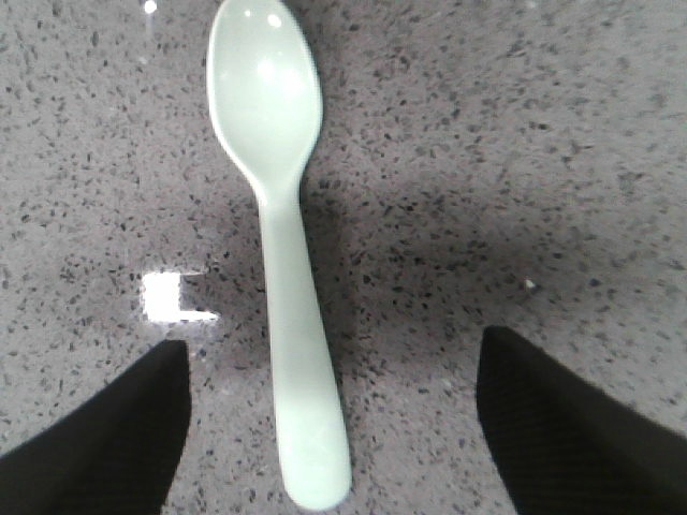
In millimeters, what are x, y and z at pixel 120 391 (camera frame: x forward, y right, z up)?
(90, -36, -26)

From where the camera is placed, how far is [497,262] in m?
0.168

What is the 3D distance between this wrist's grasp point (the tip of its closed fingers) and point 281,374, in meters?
0.047

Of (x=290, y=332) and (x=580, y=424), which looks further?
(x=290, y=332)

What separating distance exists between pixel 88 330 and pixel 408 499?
11.7 cm

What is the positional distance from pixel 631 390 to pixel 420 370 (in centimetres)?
6.8

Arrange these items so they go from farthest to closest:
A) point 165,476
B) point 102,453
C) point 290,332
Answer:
point 290,332 → point 165,476 → point 102,453

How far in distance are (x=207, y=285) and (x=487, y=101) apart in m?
0.104

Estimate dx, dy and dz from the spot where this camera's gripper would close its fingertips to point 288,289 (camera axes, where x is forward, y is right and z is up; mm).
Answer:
(38, -13, 14)

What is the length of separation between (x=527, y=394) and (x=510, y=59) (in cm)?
10.7

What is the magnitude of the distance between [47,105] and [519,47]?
145 millimetres

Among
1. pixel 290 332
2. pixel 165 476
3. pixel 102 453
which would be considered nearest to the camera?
pixel 102 453

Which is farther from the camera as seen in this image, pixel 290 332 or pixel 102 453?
pixel 290 332

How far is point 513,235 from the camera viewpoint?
6.59 inches

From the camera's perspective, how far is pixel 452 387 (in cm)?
17.2

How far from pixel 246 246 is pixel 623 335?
0.402 feet

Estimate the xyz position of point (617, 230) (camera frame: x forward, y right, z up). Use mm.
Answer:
(167, 89, 1)

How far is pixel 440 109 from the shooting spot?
0.164 m

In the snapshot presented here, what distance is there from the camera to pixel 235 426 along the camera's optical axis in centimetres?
17.2

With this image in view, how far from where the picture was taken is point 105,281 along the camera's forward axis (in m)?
0.168

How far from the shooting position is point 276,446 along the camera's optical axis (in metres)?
0.173

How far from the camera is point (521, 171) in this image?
16.6cm

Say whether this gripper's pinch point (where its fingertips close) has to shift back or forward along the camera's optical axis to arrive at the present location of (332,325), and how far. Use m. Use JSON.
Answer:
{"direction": "forward", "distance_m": 0.049}

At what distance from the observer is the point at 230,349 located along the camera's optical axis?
0.170 m

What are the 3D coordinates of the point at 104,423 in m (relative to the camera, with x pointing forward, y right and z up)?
(0.081, -0.034, -0.028)

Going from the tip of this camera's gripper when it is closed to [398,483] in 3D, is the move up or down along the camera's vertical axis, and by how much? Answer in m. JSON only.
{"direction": "down", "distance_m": 0.051}
